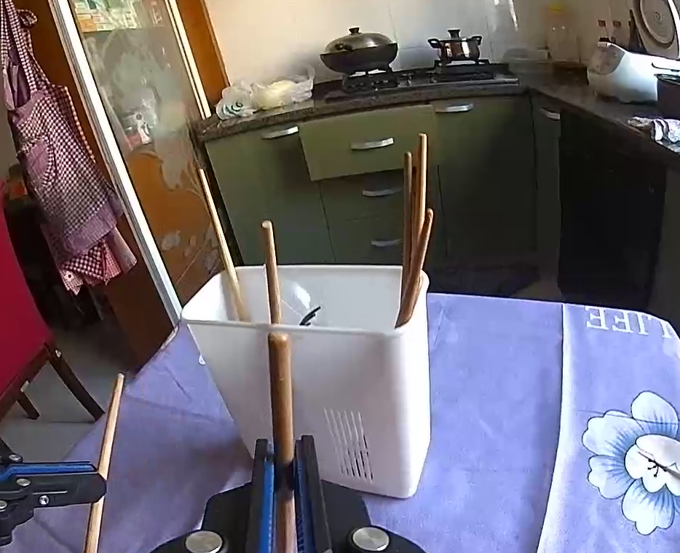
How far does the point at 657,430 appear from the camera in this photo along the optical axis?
29.2 cm

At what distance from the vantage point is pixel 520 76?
169.4cm

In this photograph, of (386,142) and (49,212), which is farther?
(386,142)

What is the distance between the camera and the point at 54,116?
41.34 inches

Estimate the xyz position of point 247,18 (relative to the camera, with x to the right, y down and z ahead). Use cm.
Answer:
(-39.2, -127.6, 189.9)

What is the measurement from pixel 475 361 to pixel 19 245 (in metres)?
2.42

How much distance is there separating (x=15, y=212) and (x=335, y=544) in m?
2.35

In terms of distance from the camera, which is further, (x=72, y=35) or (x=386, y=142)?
(x=386, y=142)

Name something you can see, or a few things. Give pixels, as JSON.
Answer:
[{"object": "darker chopstick", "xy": [280, 441]}]

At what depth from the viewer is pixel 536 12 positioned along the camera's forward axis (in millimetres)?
1777

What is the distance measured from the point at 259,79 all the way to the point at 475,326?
6.444 feet

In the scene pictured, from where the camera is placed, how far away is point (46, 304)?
2278 mm

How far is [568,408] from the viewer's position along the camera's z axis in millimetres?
336

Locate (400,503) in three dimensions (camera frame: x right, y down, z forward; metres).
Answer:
(0.047, 0.160, 0.292)

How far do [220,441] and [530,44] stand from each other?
2256mm

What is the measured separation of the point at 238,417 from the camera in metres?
0.30

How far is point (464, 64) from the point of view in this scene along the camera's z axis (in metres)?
1.71

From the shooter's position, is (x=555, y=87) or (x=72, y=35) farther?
(x=555, y=87)
